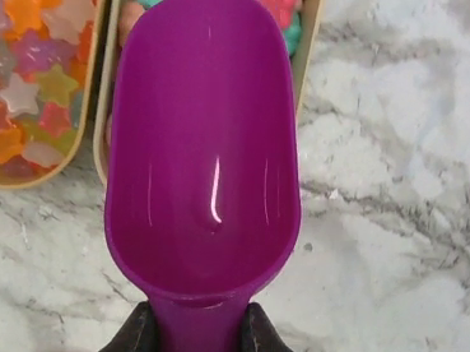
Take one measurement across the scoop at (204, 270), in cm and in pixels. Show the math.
Physical size ≈ 4.2 cm
Edge pixels: (122, 270), (278, 270)
Size in the image = 278 - 122 = 156 px
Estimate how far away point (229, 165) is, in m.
0.16
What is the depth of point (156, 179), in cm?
16.1
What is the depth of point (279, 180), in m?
0.15
